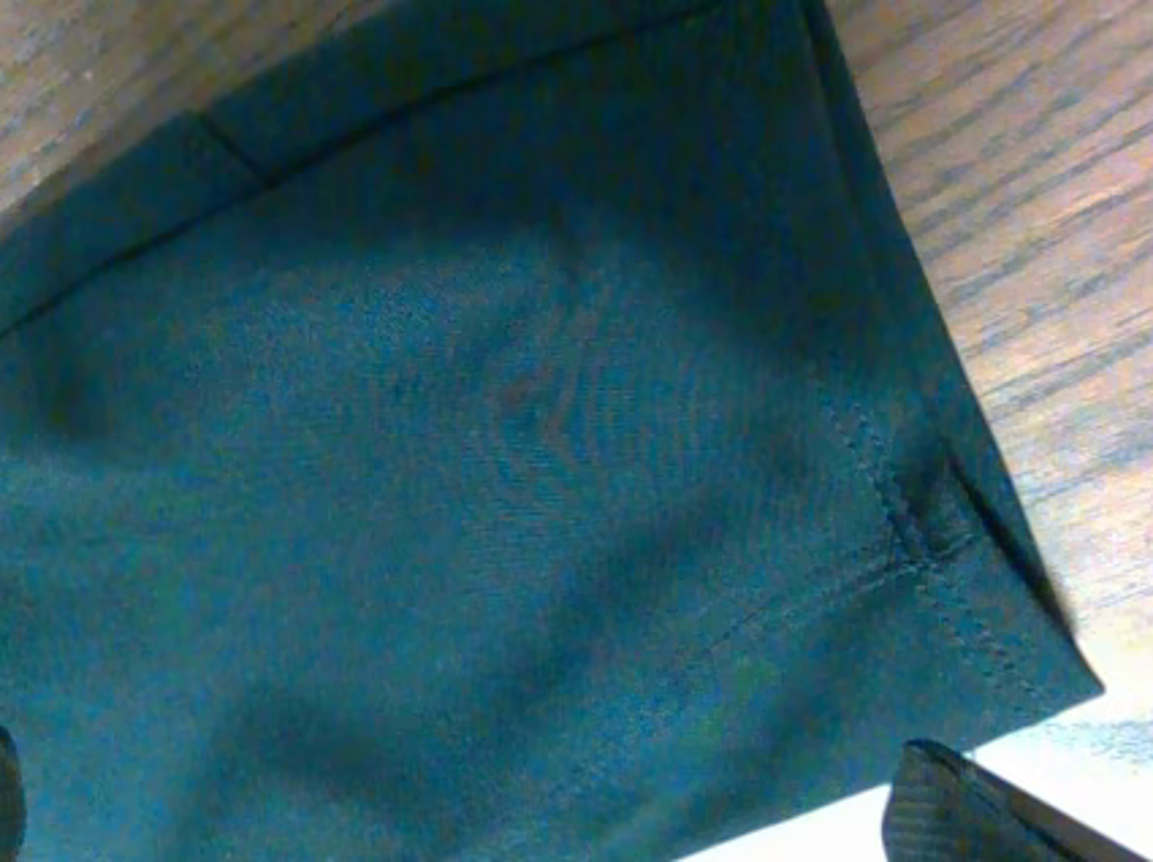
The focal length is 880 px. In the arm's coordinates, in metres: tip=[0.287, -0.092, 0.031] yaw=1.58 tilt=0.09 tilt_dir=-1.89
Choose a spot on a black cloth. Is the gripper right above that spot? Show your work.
Black cloth: pixel (416, 483)
Going straight down, the gripper lands at: (477, 599)
Offset right in the image ≈ -0.009 m
Offset up in the image ≈ 0.019 m
Image right, in the arm's axes = (cos(yaw), sin(yaw)) = (cos(1.58), sin(1.58)) = (-0.009, 1.000)
Image up, in the arm's axes = (-sin(yaw), cos(yaw)) = (-1.000, -0.009)
Move = offset right * image right + offset up * image up = -0.009 * (-0.009, 1.000) + 0.019 * (-1.000, -0.009) = (-0.019, -0.009) m
Goal = tip + move = (0.287, -0.092) + (-0.019, -0.009) = (0.268, -0.101) m
Distance to move = sqrt((-0.019)^2 + (-0.009)^2) = 0.021 m
Lined up (within 0.02 m)? 0.021 >= 0.02, so no
